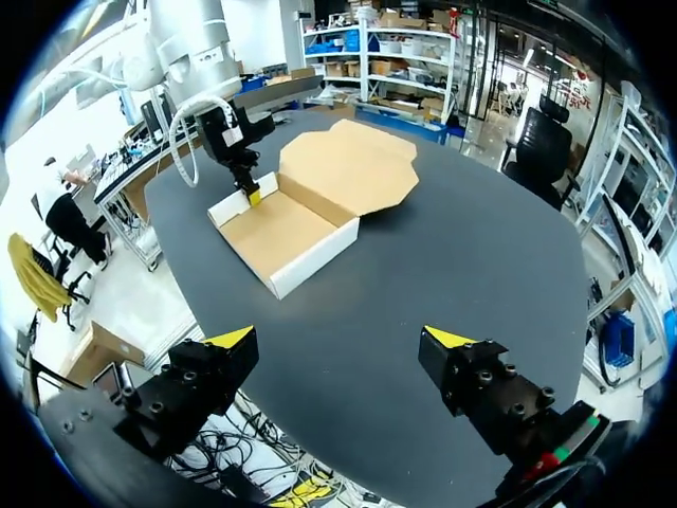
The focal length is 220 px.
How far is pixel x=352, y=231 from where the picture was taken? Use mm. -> 300 mm
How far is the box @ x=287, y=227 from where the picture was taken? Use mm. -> 338 mm
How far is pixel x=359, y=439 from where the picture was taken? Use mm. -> 159 mm
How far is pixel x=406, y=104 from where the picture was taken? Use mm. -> 2261 mm
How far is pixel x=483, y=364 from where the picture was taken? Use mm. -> 63 mm
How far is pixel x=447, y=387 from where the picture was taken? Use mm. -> 75 mm
